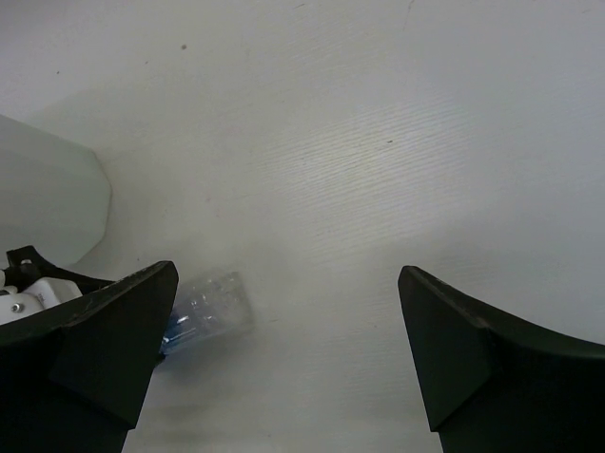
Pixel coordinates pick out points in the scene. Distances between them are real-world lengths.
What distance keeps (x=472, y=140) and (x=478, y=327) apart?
0.276m

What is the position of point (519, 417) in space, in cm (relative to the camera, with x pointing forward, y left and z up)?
(6.7, -4.0, -3.5)

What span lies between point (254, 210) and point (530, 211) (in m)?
0.254

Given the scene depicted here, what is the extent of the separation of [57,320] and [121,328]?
20mm

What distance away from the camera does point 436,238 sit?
32.7 centimetres

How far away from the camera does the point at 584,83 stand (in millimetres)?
291

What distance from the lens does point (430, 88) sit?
1.093 ft

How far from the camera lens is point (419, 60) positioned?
337 mm

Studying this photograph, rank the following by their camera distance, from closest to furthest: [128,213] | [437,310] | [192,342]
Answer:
1. [437,310]
2. [192,342]
3. [128,213]

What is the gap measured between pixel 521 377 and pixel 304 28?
1.281 feet

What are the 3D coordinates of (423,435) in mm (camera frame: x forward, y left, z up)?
(326, -108, -187)

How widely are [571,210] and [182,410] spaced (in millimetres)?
435

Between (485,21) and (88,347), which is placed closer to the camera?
(88,347)

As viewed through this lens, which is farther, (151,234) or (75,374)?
(151,234)

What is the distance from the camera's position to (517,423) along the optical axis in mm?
68

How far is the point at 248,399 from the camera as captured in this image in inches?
15.33

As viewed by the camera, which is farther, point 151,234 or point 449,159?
point 151,234

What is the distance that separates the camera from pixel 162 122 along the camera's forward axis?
442 mm

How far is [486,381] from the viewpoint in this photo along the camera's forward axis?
0.078 meters

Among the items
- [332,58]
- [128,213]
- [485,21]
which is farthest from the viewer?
[128,213]

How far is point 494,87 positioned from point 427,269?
0.541 ft

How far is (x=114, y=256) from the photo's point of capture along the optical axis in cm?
46.3

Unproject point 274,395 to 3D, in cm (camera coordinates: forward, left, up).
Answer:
(37.9, 2.9, -17.4)
